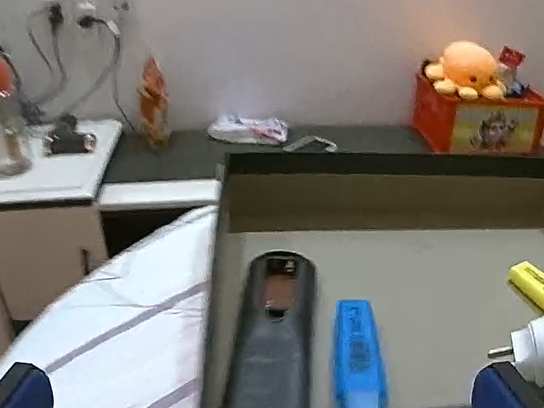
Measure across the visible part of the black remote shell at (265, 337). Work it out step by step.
True span ≈ 4.2 cm
Endpoints: (234, 335), (311, 340)
Span in the image = √((311 − 234)² + (340 − 335)²) = 77 px
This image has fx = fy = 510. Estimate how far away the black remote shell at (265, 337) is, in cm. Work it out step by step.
Depth = focal length × true span / span in the image = 510 × 4.2 / 77 = 27.8 cm
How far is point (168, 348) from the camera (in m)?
0.28
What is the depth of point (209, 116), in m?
1.31
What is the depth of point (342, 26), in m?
1.21
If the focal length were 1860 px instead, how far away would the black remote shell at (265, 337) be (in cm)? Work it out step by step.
Depth = focal length × true span / span in the image = 1860 × 4.2 / 77 = 101.5 cm
